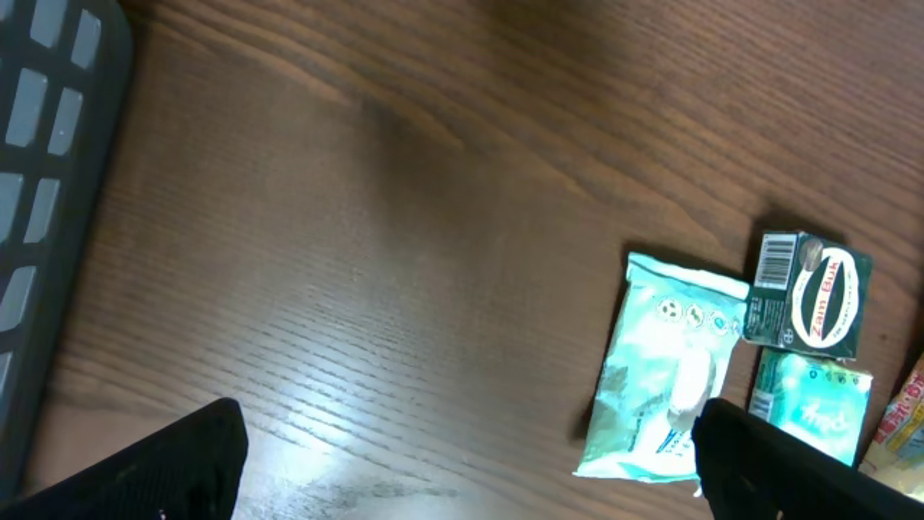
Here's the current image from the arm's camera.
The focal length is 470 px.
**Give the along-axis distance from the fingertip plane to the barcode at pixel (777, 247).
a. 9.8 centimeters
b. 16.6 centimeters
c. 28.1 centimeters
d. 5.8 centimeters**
b

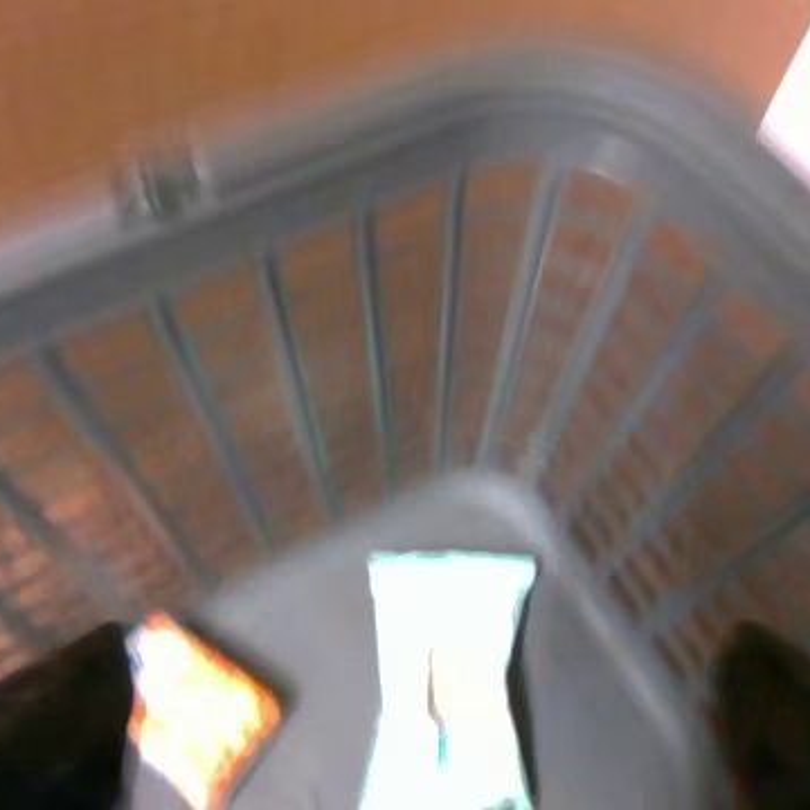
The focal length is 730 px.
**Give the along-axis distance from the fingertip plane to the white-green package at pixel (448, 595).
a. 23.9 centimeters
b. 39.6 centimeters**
a

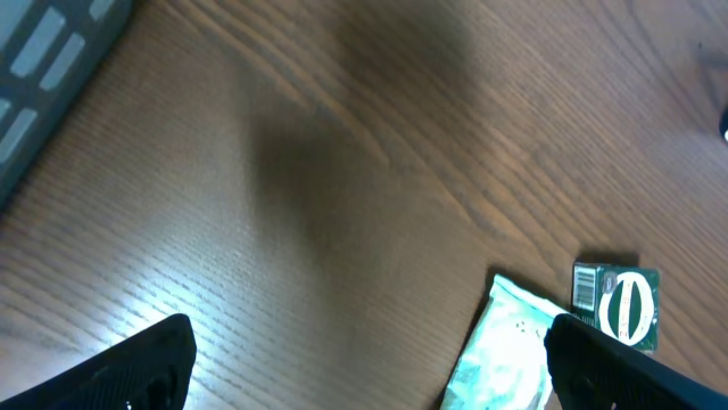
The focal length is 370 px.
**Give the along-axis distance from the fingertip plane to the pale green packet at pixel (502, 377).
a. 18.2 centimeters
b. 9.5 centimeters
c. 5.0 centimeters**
b

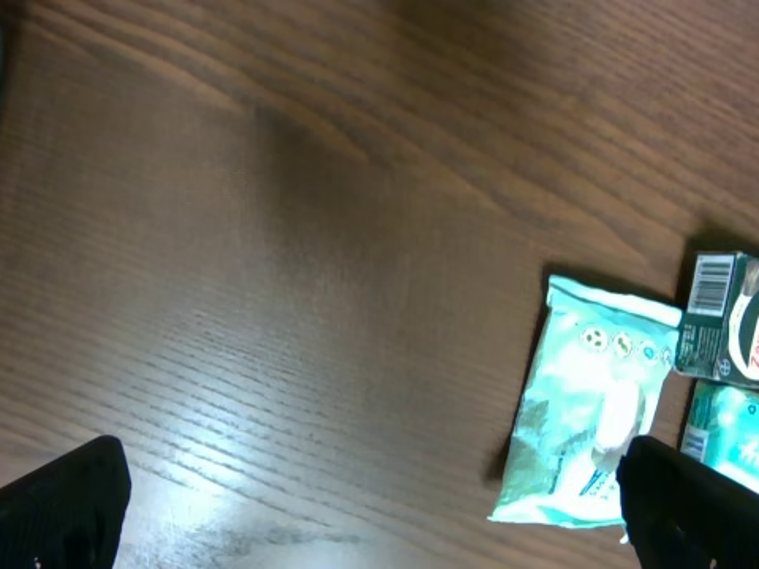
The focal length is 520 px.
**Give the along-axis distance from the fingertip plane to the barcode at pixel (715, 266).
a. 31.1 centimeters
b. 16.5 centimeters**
b

